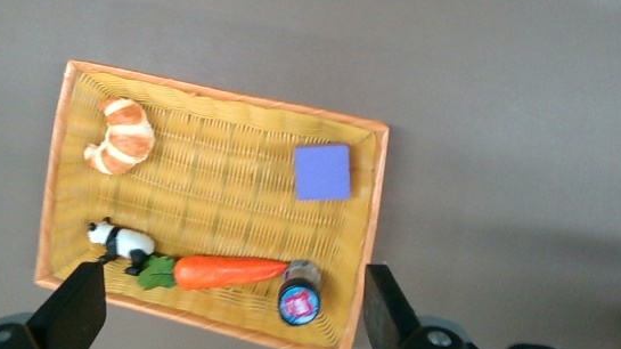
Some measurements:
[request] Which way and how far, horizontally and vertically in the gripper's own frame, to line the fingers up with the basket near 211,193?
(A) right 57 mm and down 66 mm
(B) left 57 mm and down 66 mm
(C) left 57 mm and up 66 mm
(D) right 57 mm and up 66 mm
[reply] (B) left 57 mm and down 66 mm
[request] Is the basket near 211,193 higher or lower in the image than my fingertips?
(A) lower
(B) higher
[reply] (B) higher
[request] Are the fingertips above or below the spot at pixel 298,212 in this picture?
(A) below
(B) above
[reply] (A) below
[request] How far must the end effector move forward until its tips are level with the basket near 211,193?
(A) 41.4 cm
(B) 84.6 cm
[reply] (A) 41.4 cm
